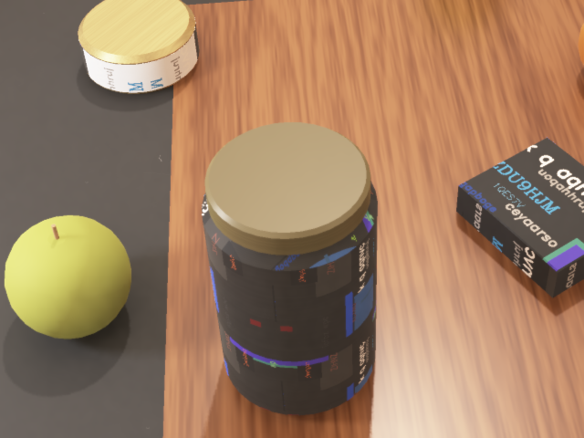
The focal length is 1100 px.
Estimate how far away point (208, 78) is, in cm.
80.4
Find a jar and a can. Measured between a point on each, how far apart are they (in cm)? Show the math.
Jar: at (293, 265), depth ≈ 50.7 cm
Can: at (139, 44), depth ≈ 77.8 cm
Offset across the image ≈ 18.0 cm
Depth offset = 77.8 - 50.7 = 27.1 cm
Distance = √(offset across the image² + depth offset²) = √(18.0² + 27.1²) = 32.5 cm
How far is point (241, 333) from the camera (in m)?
0.56
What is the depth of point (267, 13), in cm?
85.5
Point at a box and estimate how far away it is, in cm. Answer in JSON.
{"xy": [532, 213], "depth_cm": 66.2}
